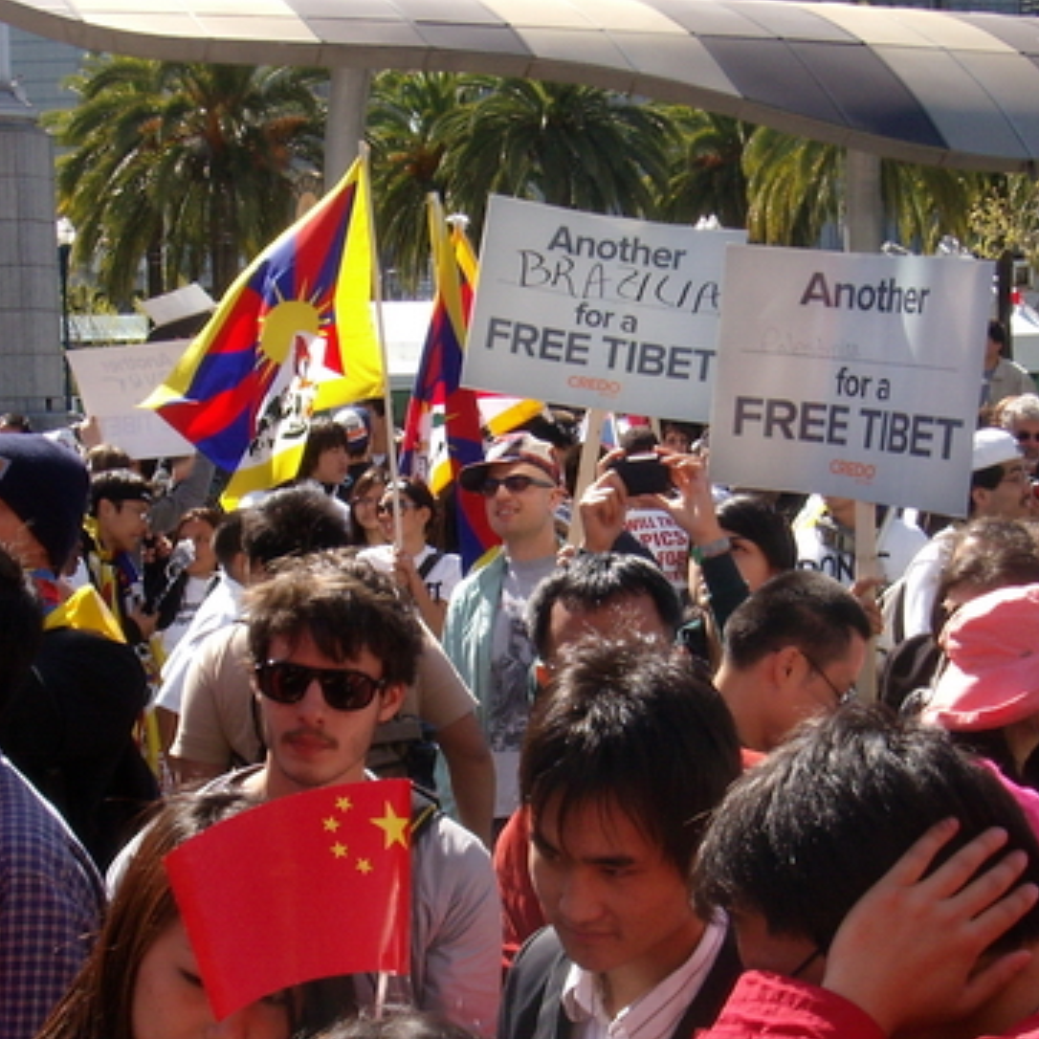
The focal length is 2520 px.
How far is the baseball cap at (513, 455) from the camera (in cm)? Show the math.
Edges: (458, 479), (560, 469)
Actual size ≈ 24.2 cm
Size in pixels = √((560 − 458)² + (479 − 469)²) = 102 px
Distance = focal length × actual size ÷ size in pixels = 2520 × 24.2 ÷ 102 = 597.9 cm
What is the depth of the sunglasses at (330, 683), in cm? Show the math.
Edges: (252, 672), (385, 688)
Actual size ≈ 15.0 cm
Size in pixels = √((385 − 252)² + (688 − 672)²) = 134 px
Distance = focal length × actual size ÷ size in pixels = 2520 × 15.0 ÷ 134 = 282.1 cm
